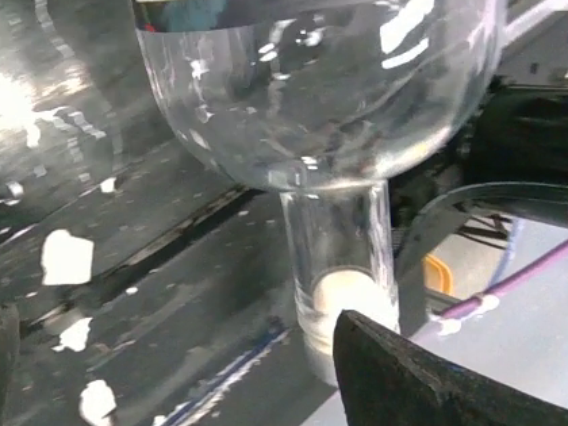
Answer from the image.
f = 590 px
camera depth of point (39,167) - 16.5 cm
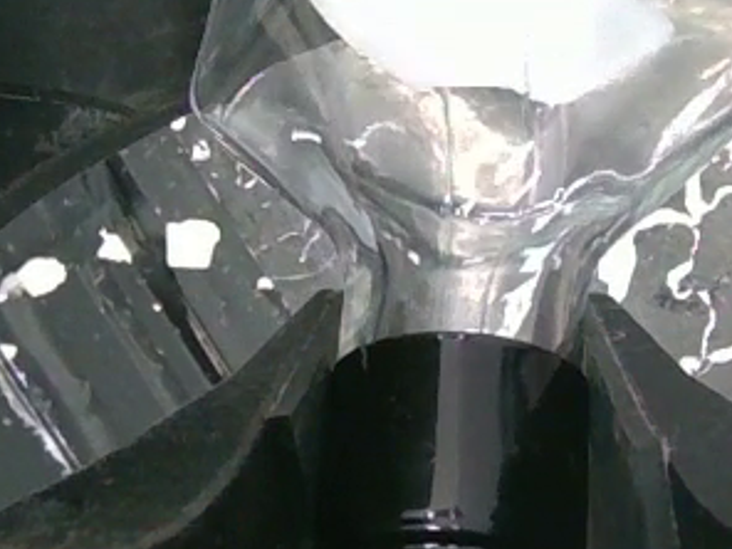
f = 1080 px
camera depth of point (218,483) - 8.2 cm
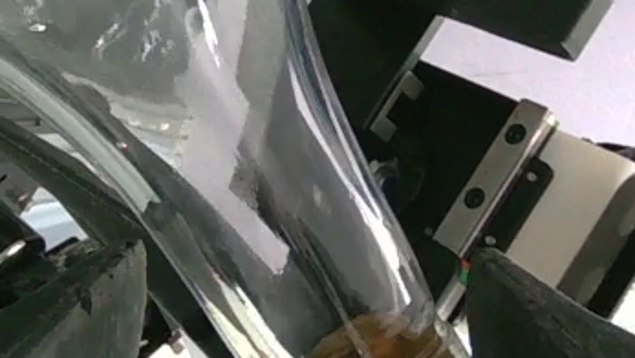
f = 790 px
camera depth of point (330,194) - 12.4 cm
